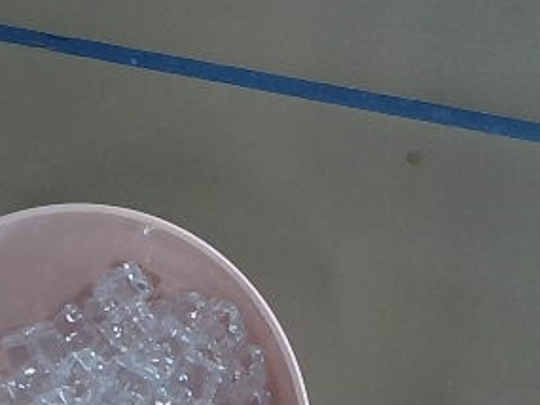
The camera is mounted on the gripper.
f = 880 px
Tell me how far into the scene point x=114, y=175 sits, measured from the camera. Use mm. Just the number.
472
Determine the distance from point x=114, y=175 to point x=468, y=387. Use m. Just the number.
0.212
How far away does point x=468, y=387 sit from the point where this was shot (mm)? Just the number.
418
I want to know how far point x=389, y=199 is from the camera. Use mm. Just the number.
443
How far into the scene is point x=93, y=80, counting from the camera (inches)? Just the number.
19.1
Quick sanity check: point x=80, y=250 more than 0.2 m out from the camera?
yes
